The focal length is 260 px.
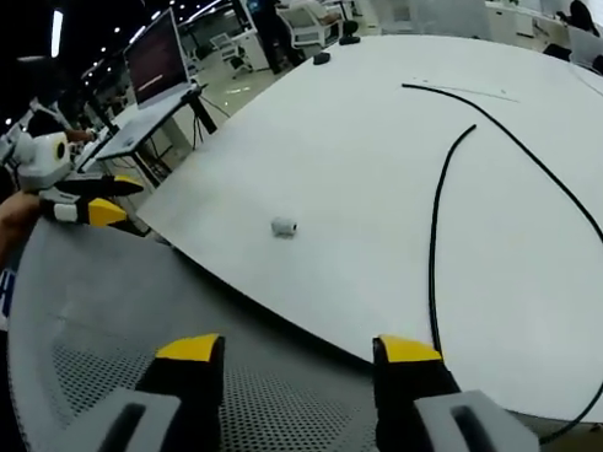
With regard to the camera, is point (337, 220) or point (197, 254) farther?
point (197, 254)

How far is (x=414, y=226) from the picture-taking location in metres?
0.280

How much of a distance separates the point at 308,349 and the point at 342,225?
15.3 centimetres

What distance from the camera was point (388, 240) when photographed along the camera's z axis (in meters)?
0.282

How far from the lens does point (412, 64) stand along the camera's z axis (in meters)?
0.577

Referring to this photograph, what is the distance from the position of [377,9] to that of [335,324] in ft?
8.120

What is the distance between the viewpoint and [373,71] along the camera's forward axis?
0.602 m

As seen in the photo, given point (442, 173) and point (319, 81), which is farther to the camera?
point (319, 81)

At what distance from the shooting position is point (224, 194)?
1.470ft

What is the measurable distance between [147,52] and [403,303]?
2.769 feet

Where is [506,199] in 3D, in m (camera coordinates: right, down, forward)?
(0.259, -0.034, 0.251)

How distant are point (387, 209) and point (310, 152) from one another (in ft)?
0.623

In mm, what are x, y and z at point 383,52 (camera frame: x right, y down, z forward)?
(280, -592, 707)

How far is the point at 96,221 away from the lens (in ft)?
0.760

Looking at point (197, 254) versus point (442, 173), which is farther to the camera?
point (197, 254)

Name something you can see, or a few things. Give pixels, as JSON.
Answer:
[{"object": "short black cable", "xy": [432, 235]}, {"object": "small grey cable gland", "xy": [284, 227]}]

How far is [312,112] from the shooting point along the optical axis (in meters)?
0.538

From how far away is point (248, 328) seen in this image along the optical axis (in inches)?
10.75
